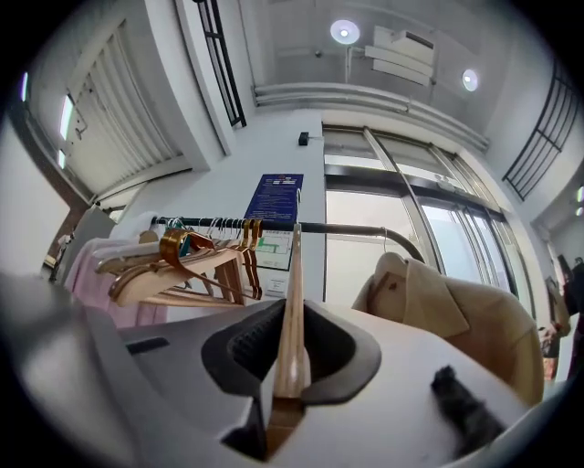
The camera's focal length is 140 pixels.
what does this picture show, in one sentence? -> A fisheye view from a gripper facing a clothes rail with hangers and a tan garment, in a bright room with tall windows.
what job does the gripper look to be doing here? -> Handling clothes hangers at a rack
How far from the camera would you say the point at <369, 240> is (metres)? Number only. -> 0.994
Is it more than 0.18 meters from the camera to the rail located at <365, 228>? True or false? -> true
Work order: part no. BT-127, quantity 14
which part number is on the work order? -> BT-127
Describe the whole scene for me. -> A wide-angle wrist view looks up at a dark clothes rail with wooden and other hangers bunched on the left and a tan garment on the right. Behind it are a white wall with a dark blue poster and tall windows, with round lights on the high ceiling. The gripper's dark jaws and pale body fill the bottom of the frame.
